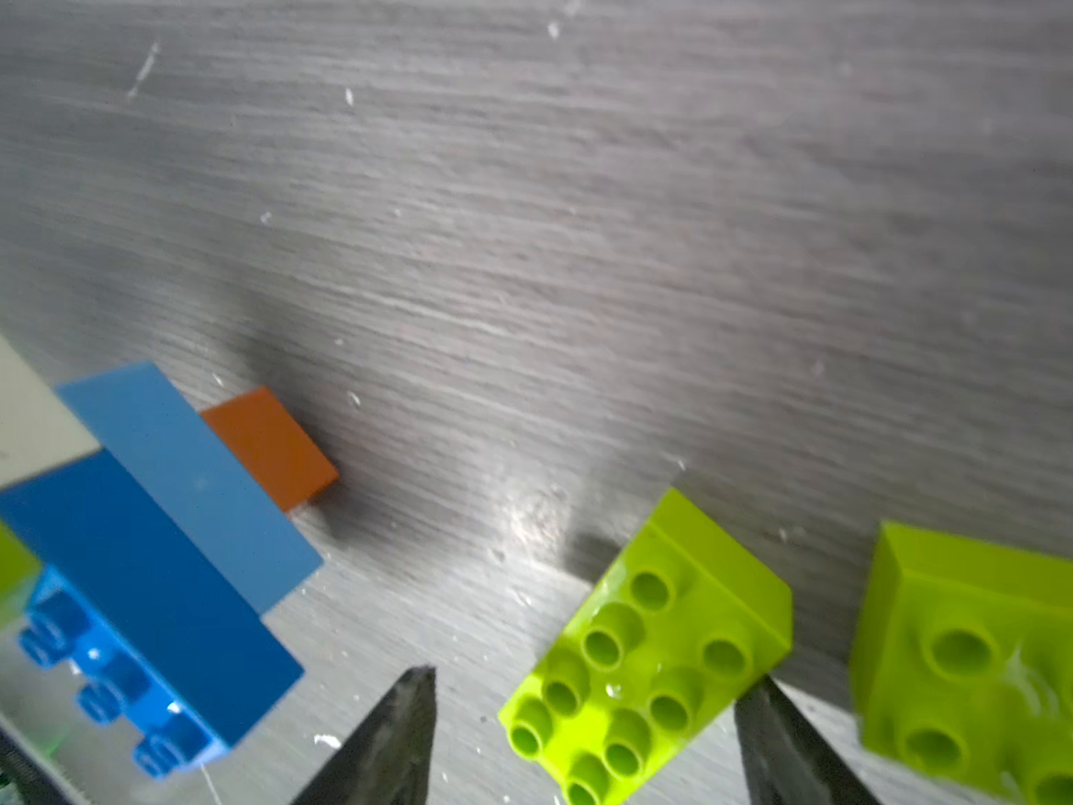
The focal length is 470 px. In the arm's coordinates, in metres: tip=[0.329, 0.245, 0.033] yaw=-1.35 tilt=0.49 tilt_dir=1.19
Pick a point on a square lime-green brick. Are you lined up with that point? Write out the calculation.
Square lime-green brick: pixel (1006, 677)
Going straight down, the gripper lands at: (631, 695)
Error right in the image ≈ 0.058 m
Error up in the image ≈ 0.021 m
Image right, in the arm's axes = (cos(yaw), sin(yaw)) = (cos(-1.35), sin(-1.35)) = (0.219, -0.976)
Image up, in the arm's axes = (-sin(yaw), cos(yaw)) = (0.976, 0.219)
Move = error right · image right + error up · image up = 0.058 · (0.219, -0.976) + 0.021 · (0.976, 0.219) = (0.033, -0.052) m
Target = tip + move = (0.329, 0.245) + (0.033, -0.052) = (0.362, 0.193) m
Length of the move = √(0.033² + (-0.052)²) = 0.062 m
Lined up (within 0.02 m)? 0.062 ≥ 0.02, so no
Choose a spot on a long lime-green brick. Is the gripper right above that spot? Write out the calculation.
Long lime-green brick: pixel (651, 670)
Going straight down, the gripper lands at: (631, 695)
Error right in the image ≈ 0.003 m
Error up in the image ≈ 0.006 m
Image right, in the arm's axes = (cos(yaw), sin(yaw)) = (cos(-1.35), sin(-1.35)) = (0.219, -0.976)
Image up, in the arm's axes = (-sin(yaw), cos(yaw)) = (0.976, 0.219)
Move = error right · image right + error up · image up = 0.003 · (0.219, -0.976) + 0.006 · (0.976, 0.219) = (0.007, -0.002) m
Target = tip + move = (0.329, 0.245) + (0.007, -0.002) = (0.336, 0.243) m
Length of the move = √(0.007² + (-0.002)²) = 0.007 m
Lined up (within 0.02 m)? 0.007 < 0.02, so yes
